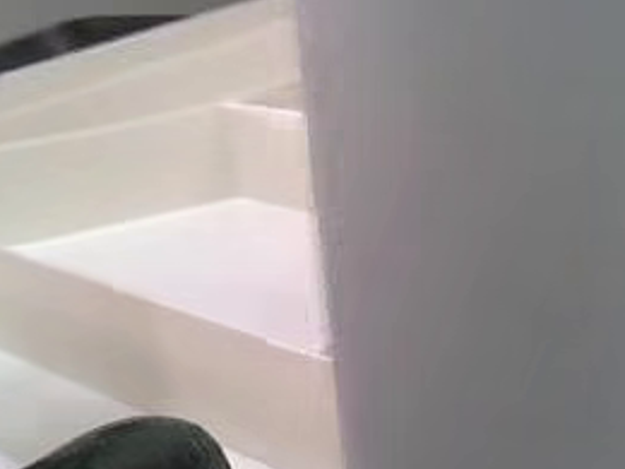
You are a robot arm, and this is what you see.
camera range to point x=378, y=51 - 2.5 inches
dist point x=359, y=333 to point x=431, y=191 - 0.6 inches
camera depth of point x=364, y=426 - 3.0 inches
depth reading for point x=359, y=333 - 2.9 inches
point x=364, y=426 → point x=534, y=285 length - 0.8 inches
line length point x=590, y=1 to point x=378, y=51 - 0.5 inches
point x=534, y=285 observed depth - 2.5 inches
